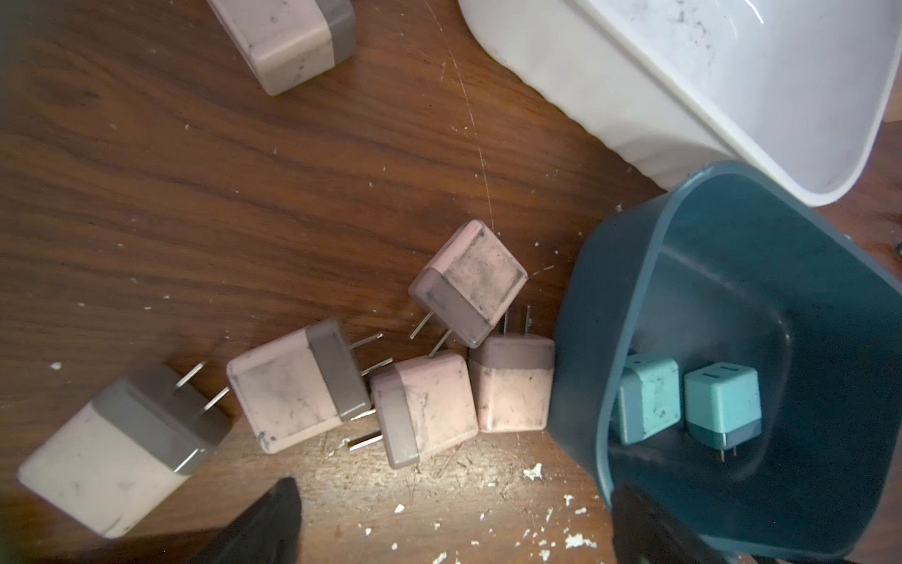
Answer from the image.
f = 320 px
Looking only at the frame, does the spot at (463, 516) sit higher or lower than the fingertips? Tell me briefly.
In the frame, the spot at (463, 516) appears lower than the fingertips.
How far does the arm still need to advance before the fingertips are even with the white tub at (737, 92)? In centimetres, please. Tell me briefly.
Close to 19.3 cm.
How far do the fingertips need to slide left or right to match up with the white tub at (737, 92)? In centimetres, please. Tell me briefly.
Roughly 19.8 cm to the right.
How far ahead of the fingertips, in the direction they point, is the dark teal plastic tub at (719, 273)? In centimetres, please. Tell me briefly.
Roughly 14.5 cm ahead of the tips.
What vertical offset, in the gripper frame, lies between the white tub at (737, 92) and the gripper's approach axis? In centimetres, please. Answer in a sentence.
I'd say 10.9 cm up.
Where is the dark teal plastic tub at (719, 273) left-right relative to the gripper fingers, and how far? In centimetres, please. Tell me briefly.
Something like 19.0 cm to the right.
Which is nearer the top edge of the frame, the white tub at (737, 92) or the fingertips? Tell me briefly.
The white tub at (737, 92) is closer to the top edge than the fingertips.
